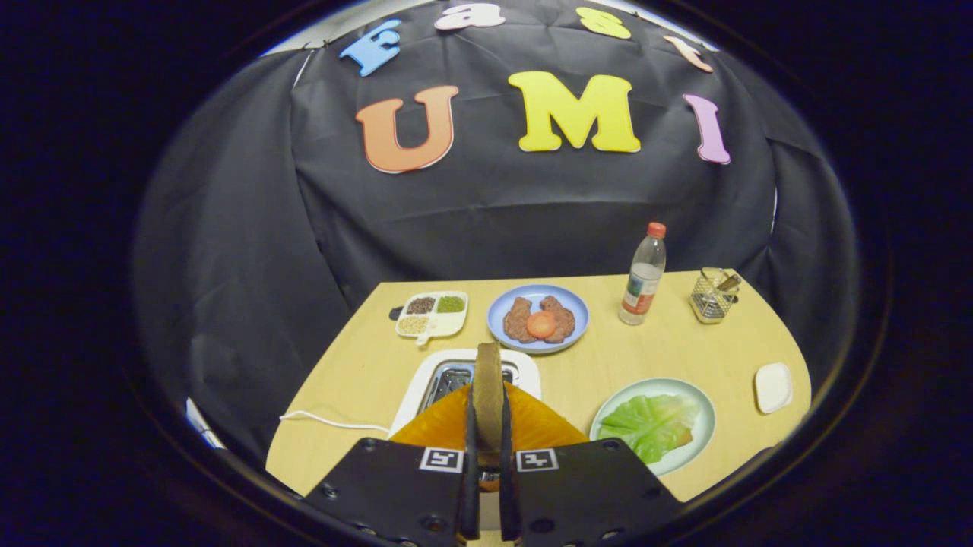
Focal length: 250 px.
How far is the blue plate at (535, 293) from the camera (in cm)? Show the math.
Physical span ≈ 20.9 cm
Opposite edges: (487, 319), (588, 319)
Apparent span = 588 − 487 = 101 px
Distance from the camera = focal length × physical span ÷ apparent span = 250 × 20.9 ÷ 101 = 51.7 cm
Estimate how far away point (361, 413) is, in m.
0.307
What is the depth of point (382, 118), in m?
0.512
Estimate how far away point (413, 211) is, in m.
0.672
